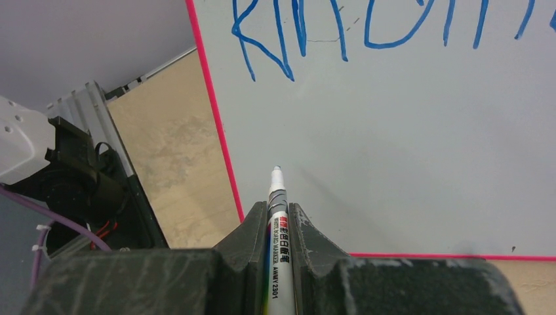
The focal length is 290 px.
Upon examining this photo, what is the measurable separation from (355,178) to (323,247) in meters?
0.192

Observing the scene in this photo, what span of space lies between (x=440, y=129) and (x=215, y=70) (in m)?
0.193

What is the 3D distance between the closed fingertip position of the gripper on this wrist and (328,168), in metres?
0.128

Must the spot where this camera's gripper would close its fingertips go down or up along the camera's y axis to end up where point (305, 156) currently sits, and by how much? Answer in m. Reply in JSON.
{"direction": "up", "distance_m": 0.031}

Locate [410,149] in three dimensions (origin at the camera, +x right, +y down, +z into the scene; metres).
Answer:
(0.112, -0.011, 0.250)

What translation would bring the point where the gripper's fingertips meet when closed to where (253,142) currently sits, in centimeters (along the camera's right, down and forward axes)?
(-2.5, -4.4, 11.2)

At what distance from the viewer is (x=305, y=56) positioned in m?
0.221

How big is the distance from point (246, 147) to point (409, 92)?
0.146m

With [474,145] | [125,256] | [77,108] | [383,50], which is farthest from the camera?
[77,108]

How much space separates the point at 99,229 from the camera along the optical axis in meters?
0.386

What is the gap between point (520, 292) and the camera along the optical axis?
285 millimetres

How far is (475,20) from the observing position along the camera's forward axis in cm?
19.8

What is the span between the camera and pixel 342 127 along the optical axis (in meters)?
0.246

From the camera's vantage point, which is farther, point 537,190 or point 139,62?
point 139,62

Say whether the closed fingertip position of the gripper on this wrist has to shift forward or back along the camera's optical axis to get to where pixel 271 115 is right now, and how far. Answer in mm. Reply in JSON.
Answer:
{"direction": "forward", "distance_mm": 99}

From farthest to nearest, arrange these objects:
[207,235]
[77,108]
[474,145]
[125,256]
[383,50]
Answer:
[77,108] → [207,235] → [474,145] → [383,50] → [125,256]

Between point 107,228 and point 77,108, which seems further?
point 77,108

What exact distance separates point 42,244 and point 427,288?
1.702 ft

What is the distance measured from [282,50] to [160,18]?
17.70 inches

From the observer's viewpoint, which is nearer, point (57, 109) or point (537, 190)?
point (537, 190)

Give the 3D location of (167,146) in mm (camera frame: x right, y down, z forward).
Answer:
(-187, -25, 457)

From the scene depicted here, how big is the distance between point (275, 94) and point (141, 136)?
335 millimetres

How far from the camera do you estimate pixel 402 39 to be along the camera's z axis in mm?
209

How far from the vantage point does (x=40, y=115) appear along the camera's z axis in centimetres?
29.4

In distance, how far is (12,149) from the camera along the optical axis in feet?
0.829

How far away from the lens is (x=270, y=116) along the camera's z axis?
24.7 centimetres

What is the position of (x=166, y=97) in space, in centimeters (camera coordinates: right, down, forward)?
(-21.1, -11.6, 51.4)
